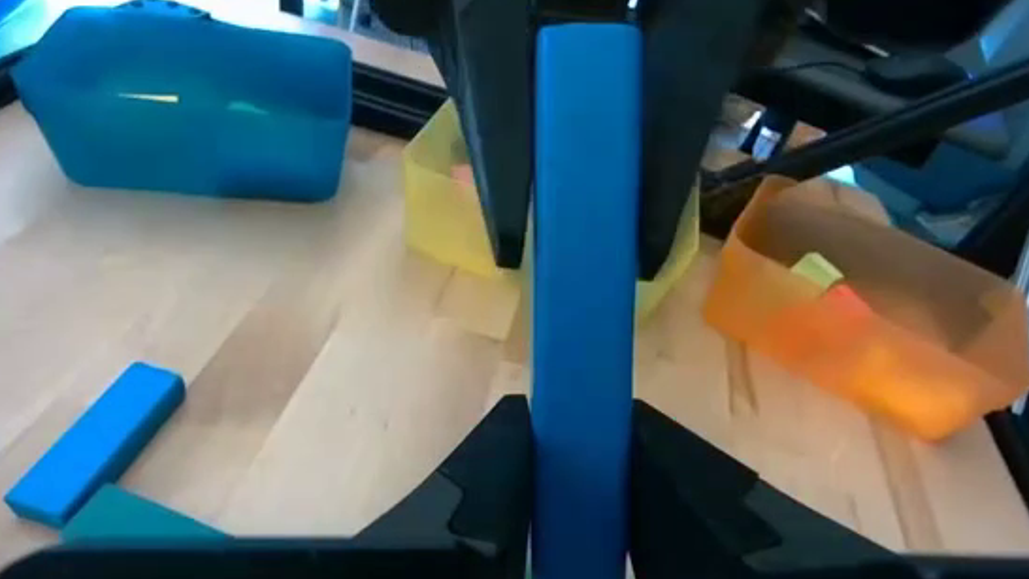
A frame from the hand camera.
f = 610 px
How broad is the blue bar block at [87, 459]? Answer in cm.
2.9

